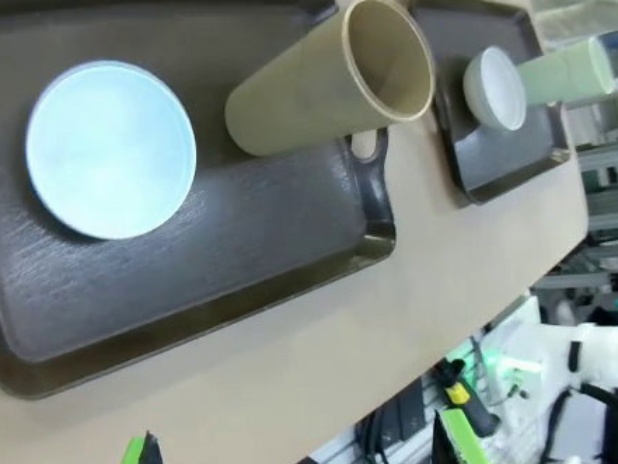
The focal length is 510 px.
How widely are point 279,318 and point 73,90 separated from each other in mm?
277

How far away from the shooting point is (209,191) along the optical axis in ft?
1.412

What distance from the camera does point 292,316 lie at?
49.1 centimetres

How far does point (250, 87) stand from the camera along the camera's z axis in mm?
402

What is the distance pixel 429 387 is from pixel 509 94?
0.502 metres

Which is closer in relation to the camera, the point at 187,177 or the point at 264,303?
the point at 187,177

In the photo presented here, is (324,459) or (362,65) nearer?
(362,65)

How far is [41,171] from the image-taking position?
306 mm

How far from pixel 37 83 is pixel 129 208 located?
0.397 ft

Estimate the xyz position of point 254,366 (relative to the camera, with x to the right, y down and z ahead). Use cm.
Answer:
(-5.0, 12.4, 45.5)

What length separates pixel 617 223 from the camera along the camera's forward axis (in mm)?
2154

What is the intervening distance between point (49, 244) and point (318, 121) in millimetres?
214

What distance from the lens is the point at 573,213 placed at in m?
1.085

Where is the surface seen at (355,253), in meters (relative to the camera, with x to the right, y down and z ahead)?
(0.049, 0.022, 0.538)

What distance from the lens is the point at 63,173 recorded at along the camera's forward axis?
317mm

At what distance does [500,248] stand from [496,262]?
32 millimetres

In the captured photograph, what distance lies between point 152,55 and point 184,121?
0.260 ft

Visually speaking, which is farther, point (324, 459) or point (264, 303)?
point (324, 459)

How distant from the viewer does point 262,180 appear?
0.472 meters

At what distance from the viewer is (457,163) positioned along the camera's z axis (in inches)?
26.77

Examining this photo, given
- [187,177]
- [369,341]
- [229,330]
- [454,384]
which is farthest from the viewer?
[454,384]

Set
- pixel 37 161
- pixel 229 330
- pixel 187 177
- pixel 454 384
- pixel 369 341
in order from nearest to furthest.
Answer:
pixel 37 161 → pixel 187 177 → pixel 229 330 → pixel 369 341 → pixel 454 384

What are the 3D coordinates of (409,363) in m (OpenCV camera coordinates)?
(0.128, 0.165, 0.619)
